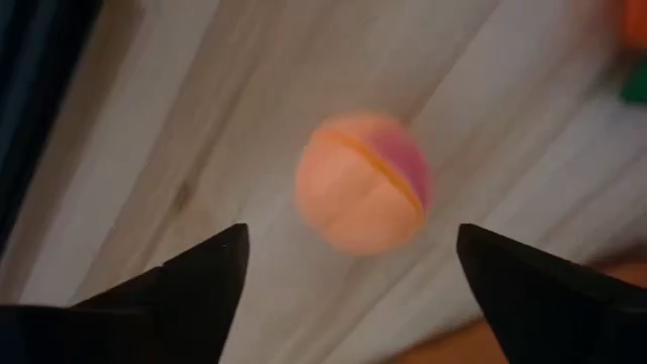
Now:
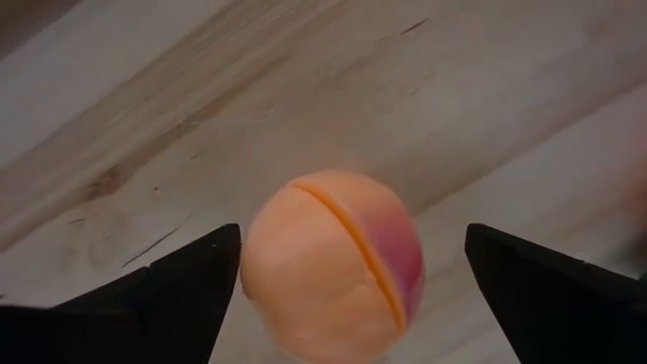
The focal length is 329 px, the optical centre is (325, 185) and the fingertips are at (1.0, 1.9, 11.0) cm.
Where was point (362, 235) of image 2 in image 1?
[370, 150]
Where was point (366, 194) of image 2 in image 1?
[364, 124]
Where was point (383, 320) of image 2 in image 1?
[403, 205]
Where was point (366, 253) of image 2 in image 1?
[376, 162]
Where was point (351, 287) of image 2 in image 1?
[372, 190]
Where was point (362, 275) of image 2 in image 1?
[378, 179]
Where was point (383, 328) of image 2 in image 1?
[404, 211]
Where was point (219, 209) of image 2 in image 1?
[266, 177]
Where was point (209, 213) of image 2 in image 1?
[261, 184]
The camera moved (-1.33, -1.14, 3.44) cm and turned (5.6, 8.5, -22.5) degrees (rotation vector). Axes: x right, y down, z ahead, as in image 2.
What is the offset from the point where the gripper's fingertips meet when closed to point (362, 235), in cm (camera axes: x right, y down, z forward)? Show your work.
Match in image 1: (370, 150)
Lens distortion: small
Without the rotation = (370, 150) rotated by (-5.6, -8.5, 22.5) degrees = (326, 192)
Shift in y = 192 - 235 = -43 px
Pixels from centre = 192 - 185 = 7 px
Depth = (focal length * move down - pixels from centre * move ahead) / shift = (329 * (-1.14) - 7 * 3.44) / (-43) = (-375.06 - 24.08) / (-43) = -399.14 / (-43) = 9.3 cm
Right of the camera = (x - centre x) * depth / focal length = (362 - 325) * 9.3 / 329 = 1.0 cm
Down from the camera = (y - centre y) * depth / focal length = (235 - 185) * 9.3 / 329 = 1.4 cm
From the fingertips = (right, down, depth) - fingertips = (1.0, 1.4, 9.3) - (1.0, 1.9, 11.0) = (0.0, -0.5, -1.7) cm
Between the fingers? maybe
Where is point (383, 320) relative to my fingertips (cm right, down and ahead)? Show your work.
Match in image 1: (403, 205)
Lens distortion: small
Without the rotation = (403, 205) rotated by (-5.6, -8.5, 22.5) degrees = (335, 255)
Shift in y = 255 - 320 = -65 px
Pixels from centre = 255 - 185 = 70 px
Depth = (focal length * move down - pixels from centre * move ahead) / shift = (329 * (-1.14) - 70 * 3.44) / (-65) = (-375.06 - 240.8) / (-65) = -615.86 / (-65) = 9.5 cm
Right of the camera = (x - centre x) * depth / focal length = (383 - 325) * 9.5 / 329 = 1.7 cm
Down from the camera = (y - centre y) * depth / focal length = (320 - 185) * 9.5 / 329 = 3.9 cm
From the fingertips = (right, down, depth) - fingertips = (1.7, 3.9, 9.5) - (1.0, 1.9, 11.0) = (0.7, 2.0, -1.5) cm
Between the fingers? maybe
